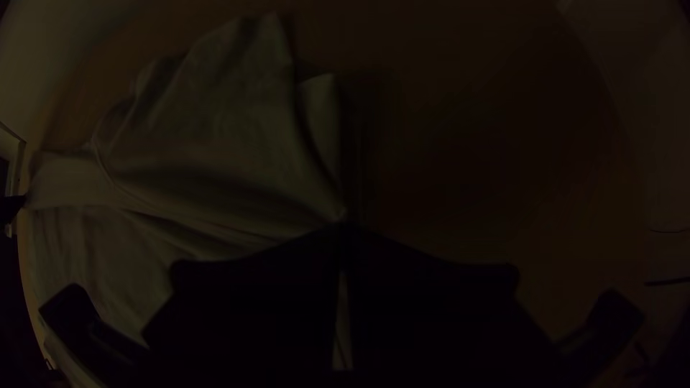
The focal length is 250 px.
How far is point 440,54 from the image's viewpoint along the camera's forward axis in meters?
0.15

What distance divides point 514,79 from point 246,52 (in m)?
0.19

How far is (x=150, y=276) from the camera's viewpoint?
10.4cm

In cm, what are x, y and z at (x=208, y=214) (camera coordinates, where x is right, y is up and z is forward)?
(-6.7, -2.5, 10.8)

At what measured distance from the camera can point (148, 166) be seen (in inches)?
4.53

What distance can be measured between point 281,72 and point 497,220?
14.6 cm

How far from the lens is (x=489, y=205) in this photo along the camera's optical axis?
0.12m

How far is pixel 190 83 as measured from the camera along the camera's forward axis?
13.0 cm

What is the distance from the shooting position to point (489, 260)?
11.0cm

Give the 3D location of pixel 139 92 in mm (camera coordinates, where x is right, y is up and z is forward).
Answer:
(-150, 53, 130)

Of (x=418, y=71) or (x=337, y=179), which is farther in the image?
(x=418, y=71)

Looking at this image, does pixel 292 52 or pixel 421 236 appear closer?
pixel 421 236

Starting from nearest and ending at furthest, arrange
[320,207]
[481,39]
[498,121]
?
[320,207] → [498,121] → [481,39]

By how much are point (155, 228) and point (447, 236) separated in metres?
0.16

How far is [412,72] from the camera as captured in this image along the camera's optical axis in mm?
147

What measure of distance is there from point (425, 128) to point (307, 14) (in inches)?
5.17

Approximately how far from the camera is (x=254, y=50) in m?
0.14

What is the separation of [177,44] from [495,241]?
0.979ft

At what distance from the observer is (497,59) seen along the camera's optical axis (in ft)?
0.49

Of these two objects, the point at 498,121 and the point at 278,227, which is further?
the point at 498,121

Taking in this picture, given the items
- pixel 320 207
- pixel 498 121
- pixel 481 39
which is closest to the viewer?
pixel 320 207

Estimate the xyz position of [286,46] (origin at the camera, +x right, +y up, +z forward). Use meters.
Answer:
(-0.039, 0.079, 0.150)

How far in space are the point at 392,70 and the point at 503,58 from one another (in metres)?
0.09
